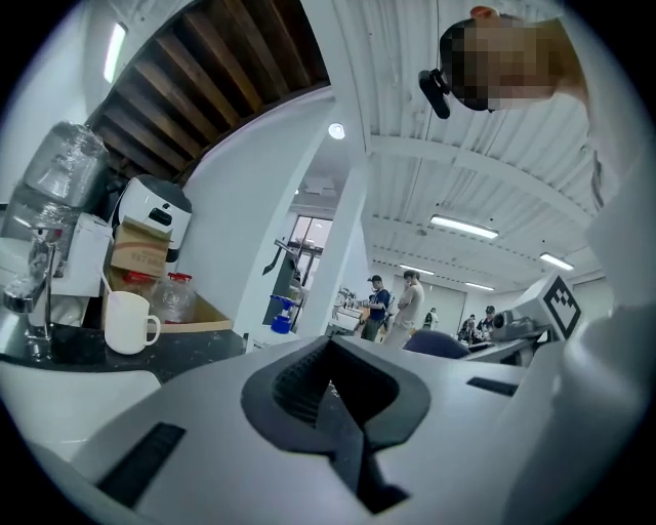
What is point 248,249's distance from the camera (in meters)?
0.793

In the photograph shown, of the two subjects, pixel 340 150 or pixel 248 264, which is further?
pixel 340 150

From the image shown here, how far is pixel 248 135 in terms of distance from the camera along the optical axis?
49.71 inches

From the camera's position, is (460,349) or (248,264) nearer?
(460,349)

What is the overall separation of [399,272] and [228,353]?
163.14 inches

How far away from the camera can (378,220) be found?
331.7 centimetres

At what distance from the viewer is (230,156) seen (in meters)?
1.228

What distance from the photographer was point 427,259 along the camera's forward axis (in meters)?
3.835

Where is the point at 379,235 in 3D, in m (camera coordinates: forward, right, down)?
(3.858, 1.352, -0.681)

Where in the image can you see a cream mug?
[127,322]

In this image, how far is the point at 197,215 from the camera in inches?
42.68

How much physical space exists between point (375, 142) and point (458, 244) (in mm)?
2728

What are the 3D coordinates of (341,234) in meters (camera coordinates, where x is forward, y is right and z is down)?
(1.618, 0.152, -0.290)

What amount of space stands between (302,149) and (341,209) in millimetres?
871

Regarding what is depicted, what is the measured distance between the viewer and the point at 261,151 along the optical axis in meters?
1.061

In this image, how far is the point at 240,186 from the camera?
99.1cm

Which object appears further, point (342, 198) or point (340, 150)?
point (340, 150)

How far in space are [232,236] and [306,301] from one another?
93.7cm
